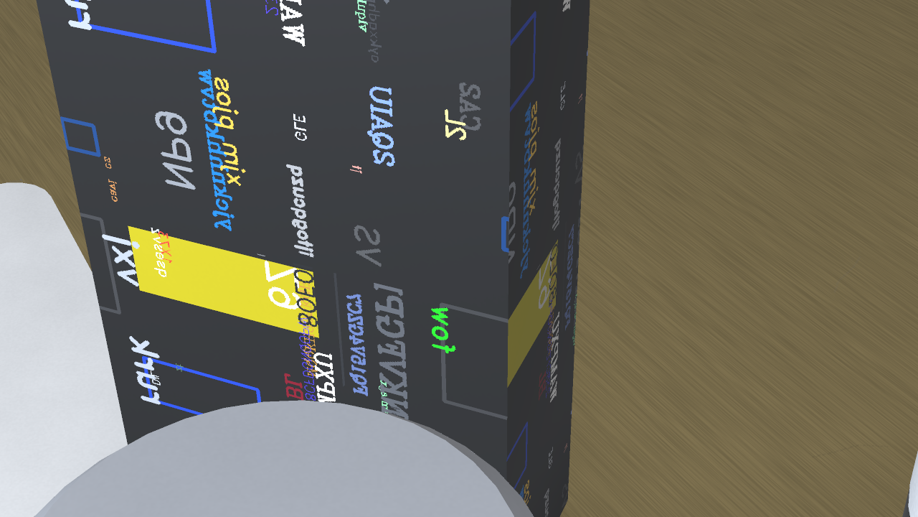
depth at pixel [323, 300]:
27.8 cm
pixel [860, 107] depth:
49.0 cm
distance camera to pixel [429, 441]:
20.3 cm
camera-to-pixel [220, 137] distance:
26.4 cm
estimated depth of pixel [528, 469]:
30.1 cm
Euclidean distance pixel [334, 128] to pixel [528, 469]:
9.0 cm
